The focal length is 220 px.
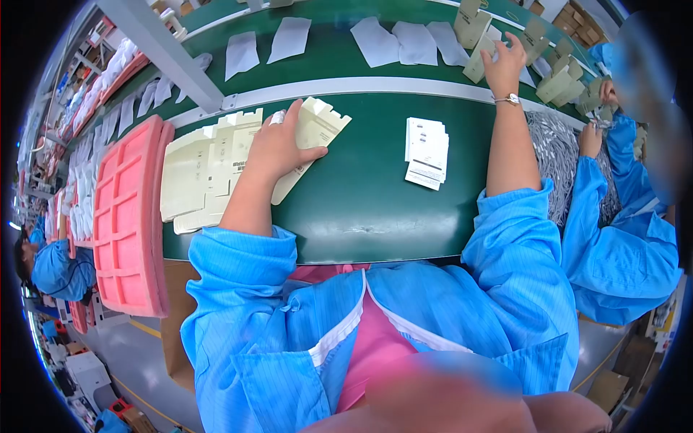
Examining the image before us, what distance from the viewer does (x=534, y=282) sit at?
0.546 feet

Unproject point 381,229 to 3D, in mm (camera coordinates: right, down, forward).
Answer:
(42, 18, 338)

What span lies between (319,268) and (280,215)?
0.556 ft

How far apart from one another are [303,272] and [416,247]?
0.270 meters

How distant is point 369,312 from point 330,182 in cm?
20.0

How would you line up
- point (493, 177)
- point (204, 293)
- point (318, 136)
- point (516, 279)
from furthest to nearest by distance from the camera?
1. point (318, 136)
2. point (493, 177)
3. point (204, 293)
4. point (516, 279)

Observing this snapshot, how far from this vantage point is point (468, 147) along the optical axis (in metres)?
0.343

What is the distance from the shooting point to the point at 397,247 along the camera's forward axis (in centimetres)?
33.9

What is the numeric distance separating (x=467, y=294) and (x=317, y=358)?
173 millimetres

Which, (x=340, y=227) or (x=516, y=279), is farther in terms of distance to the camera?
(x=340, y=227)

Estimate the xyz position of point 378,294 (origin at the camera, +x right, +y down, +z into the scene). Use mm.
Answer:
(30, 95, 264)

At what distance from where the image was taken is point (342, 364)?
17.1cm

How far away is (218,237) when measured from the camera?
0.839 feet

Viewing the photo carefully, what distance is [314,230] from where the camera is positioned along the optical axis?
13.56 inches

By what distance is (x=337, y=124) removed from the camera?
0.357 meters

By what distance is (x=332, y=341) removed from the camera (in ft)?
0.568

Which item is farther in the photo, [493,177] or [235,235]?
[493,177]

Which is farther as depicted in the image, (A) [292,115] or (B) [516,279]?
(A) [292,115]

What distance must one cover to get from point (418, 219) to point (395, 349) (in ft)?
0.651

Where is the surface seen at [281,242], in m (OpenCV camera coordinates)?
(-0.095, 0.033, 0.280)

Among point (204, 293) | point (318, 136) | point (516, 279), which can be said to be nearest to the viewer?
point (516, 279)

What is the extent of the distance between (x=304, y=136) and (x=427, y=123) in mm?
211

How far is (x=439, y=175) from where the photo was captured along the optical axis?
331 mm
